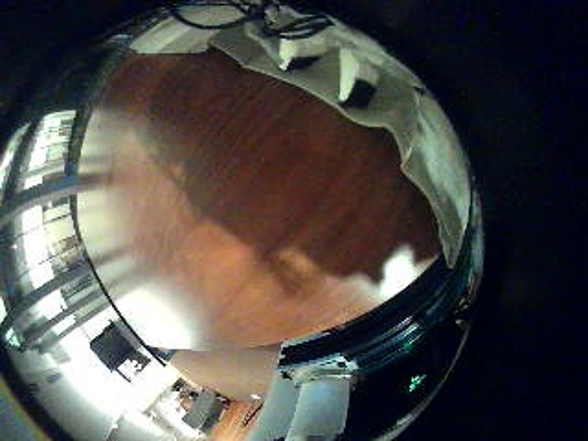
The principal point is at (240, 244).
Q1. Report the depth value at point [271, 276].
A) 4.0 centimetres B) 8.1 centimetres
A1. B)

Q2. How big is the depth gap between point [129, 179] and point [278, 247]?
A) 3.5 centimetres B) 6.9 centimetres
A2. A)

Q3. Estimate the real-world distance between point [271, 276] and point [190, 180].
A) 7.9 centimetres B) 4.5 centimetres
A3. A)

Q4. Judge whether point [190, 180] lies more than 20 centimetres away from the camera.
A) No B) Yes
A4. A)

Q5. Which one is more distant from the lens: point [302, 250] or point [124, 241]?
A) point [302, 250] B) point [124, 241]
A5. B)

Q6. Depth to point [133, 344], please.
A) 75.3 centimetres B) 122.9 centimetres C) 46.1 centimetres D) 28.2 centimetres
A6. A)

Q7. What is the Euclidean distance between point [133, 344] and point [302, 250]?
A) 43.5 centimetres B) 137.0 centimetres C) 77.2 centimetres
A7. B)

